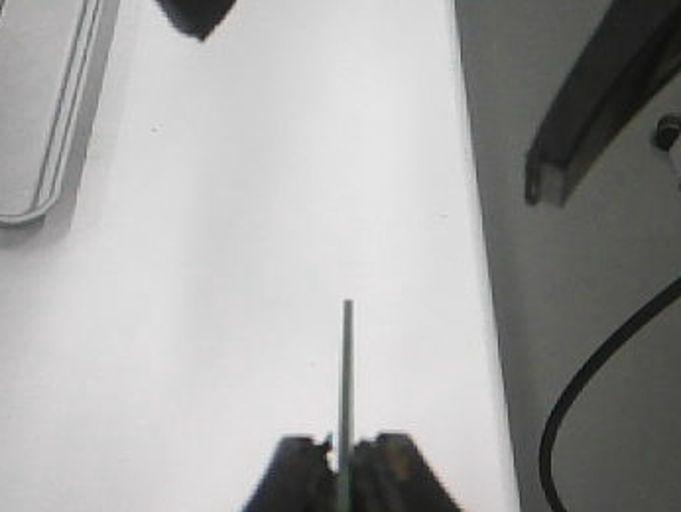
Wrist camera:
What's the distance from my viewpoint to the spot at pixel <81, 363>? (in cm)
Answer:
35.2 cm
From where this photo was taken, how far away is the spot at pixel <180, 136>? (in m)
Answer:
0.431 m
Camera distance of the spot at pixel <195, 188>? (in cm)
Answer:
41.4 cm
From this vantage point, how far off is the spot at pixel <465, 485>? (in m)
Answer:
0.352 m
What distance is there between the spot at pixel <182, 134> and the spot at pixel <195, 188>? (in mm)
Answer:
32 mm
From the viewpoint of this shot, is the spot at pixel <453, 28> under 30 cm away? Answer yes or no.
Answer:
No
